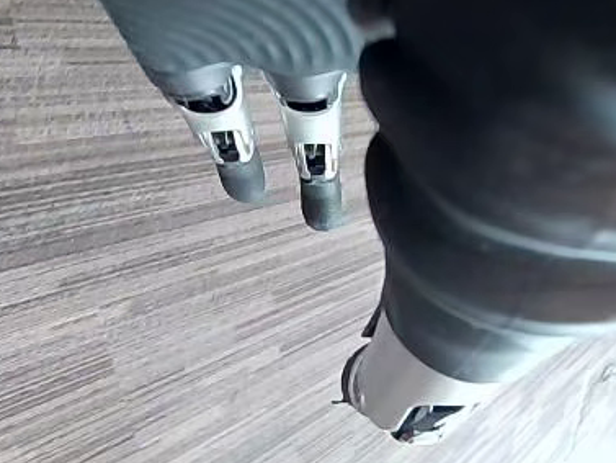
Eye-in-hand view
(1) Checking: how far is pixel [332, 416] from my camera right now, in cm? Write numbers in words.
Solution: one hundred two centimetres
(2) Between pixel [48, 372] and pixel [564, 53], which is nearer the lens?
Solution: pixel [564, 53]
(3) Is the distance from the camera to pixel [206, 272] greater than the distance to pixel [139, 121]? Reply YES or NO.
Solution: YES
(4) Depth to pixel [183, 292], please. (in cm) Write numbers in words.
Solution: seventy-two centimetres
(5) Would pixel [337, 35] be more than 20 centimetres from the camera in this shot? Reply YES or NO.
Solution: NO
